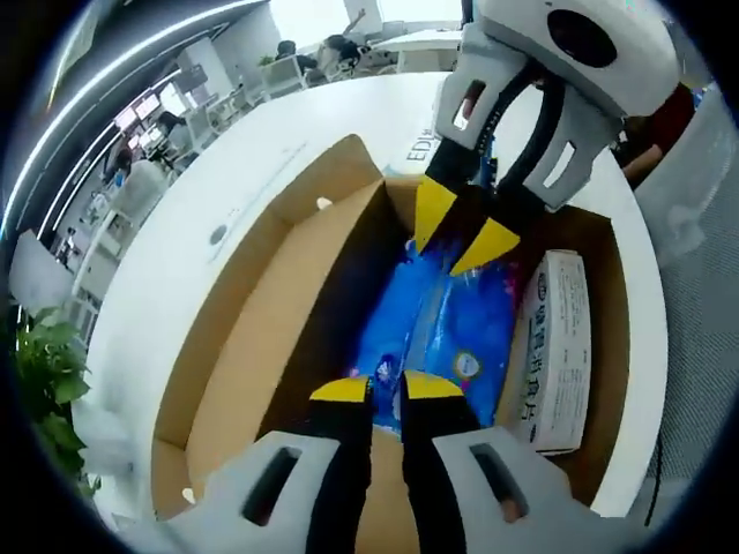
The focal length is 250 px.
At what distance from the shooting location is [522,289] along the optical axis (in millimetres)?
158

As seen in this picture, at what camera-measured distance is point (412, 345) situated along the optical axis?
4.91 inches

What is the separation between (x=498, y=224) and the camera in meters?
0.108

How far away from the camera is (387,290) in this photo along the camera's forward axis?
0.155 metres

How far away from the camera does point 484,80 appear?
0.077m

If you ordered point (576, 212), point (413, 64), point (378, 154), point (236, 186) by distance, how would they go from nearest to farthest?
point (576, 212) < point (378, 154) < point (236, 186) < point (413, 64)

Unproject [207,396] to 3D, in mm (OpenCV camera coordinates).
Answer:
(-160, 119, 162)

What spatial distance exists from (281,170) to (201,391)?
13.84 inches

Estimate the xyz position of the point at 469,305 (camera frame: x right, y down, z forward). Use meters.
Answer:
(0.052, 0.022, 0.136)

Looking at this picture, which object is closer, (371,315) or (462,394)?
(462,394)

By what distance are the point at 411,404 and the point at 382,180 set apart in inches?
5.05

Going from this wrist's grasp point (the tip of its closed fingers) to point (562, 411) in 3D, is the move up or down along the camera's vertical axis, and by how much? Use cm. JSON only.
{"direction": "down", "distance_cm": 1.9}

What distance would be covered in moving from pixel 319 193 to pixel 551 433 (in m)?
0.233

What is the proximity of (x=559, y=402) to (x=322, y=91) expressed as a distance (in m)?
0.887

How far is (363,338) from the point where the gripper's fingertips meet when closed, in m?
0.020

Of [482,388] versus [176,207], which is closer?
[482,388]

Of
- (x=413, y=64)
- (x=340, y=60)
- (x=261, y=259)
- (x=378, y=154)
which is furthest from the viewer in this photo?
(x=340, y=60)

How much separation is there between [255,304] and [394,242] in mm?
132

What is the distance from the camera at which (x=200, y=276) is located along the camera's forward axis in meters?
0.282

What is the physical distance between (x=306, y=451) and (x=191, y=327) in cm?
20.1

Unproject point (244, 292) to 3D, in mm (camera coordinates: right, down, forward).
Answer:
(-136, 24, 219)

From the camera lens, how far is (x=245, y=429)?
0.091 meters

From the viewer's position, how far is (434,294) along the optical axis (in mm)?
137

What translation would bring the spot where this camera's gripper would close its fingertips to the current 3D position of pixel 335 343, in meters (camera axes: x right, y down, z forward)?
(-0.022, -0.010, 0.004)

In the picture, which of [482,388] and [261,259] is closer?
[482,388]

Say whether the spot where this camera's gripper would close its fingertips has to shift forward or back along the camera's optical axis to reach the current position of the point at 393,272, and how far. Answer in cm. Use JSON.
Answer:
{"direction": "forward", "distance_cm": 3.9}

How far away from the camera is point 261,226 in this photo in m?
0.236
